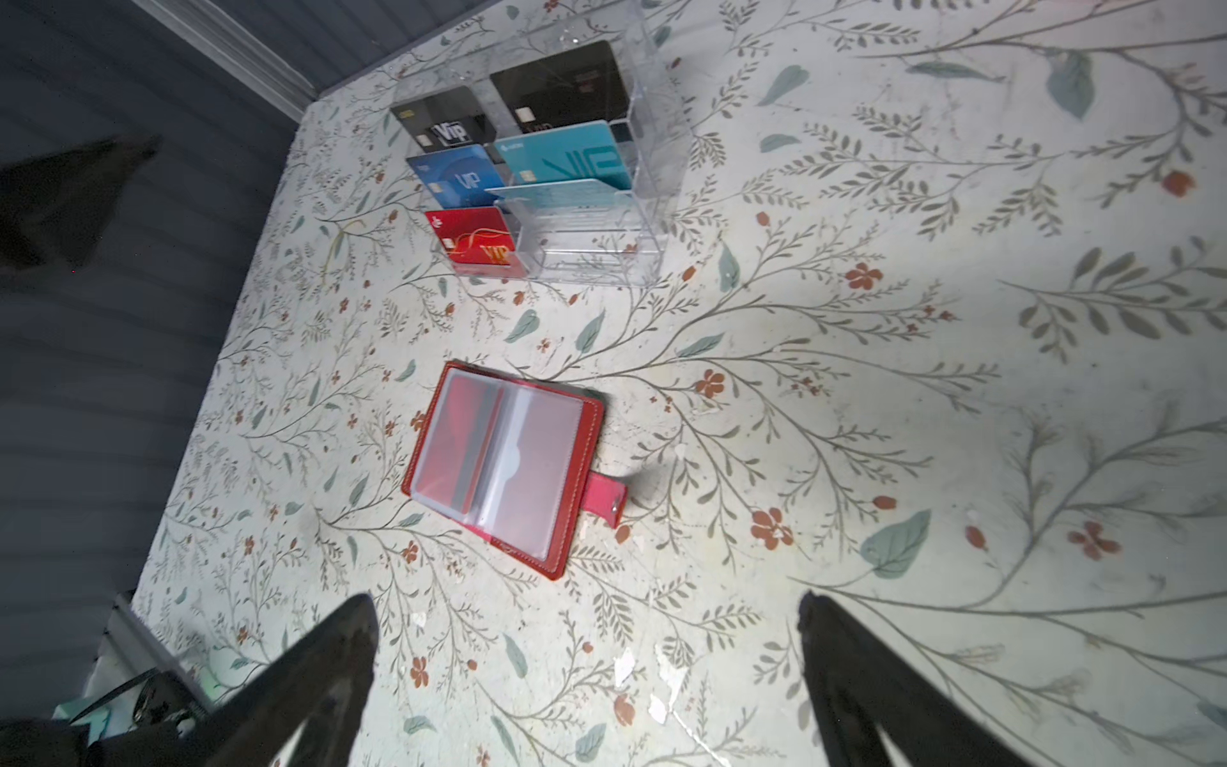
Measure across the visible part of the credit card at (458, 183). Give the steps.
Actual span ≈ 4.3 cm
Edge pixels: (451, 149), (463, 207)
Apparent span = √((463 - 451)² + (207 - 149)²) = 59 px
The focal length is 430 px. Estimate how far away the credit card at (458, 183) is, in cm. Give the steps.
Depth = focal length · actual span / apparent span = 430 · 4.3 / 59 = 31.3 cm
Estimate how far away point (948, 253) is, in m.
0.201
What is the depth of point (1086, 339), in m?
0.170
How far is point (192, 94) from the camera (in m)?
0.611
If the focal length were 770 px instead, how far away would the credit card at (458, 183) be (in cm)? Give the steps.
Depth = focal length · actual span / apparent span = 770 · 4.3 / 59 = 56.1 cm
